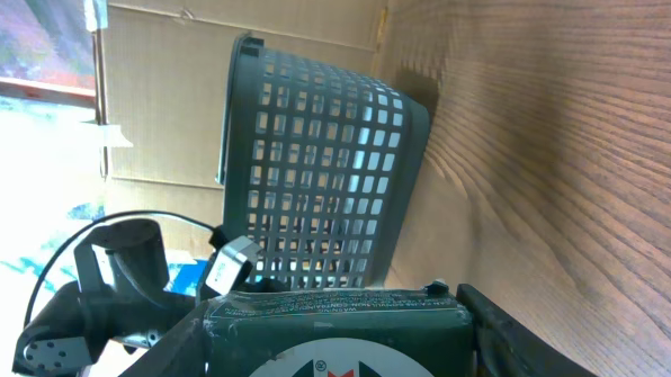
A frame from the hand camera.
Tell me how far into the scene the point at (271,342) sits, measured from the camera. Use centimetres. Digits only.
7.8
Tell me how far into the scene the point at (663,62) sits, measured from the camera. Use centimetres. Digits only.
21.8
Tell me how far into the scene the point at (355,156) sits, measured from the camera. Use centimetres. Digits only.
50.7
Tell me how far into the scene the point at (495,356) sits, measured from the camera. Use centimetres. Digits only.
6.4
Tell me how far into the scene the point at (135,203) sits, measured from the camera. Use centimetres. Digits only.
90.8
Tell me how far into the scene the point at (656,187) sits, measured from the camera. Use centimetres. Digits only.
21.4
